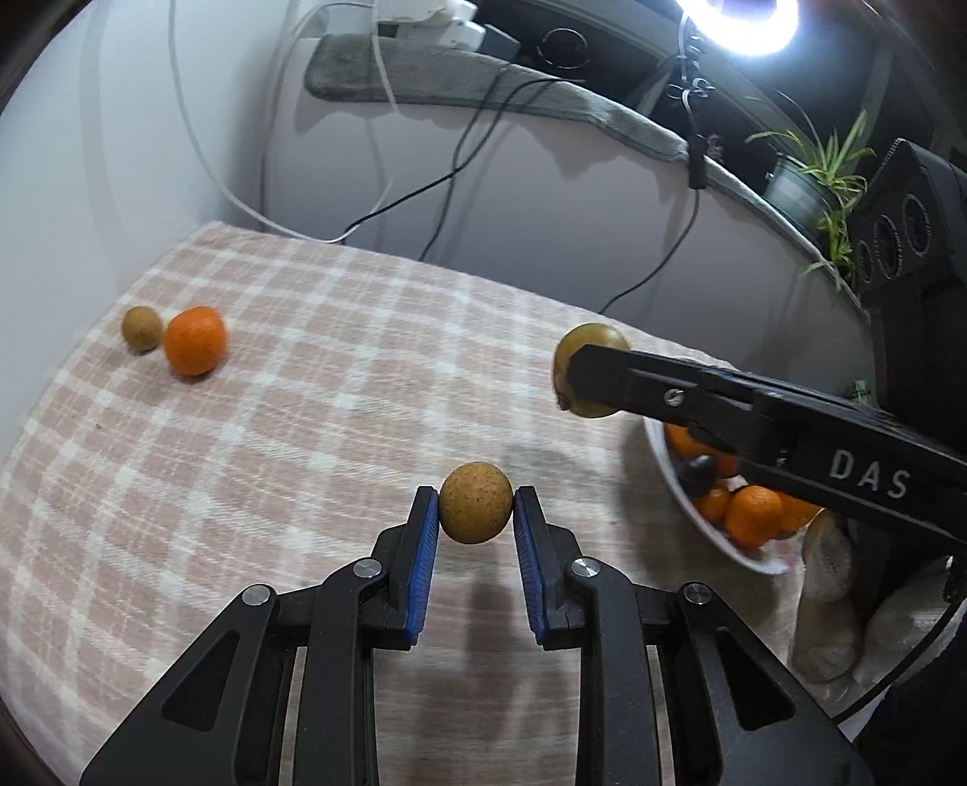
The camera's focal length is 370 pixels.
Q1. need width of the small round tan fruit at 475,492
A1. ~2.3 cm

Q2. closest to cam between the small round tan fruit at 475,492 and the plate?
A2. the small round tan fruit

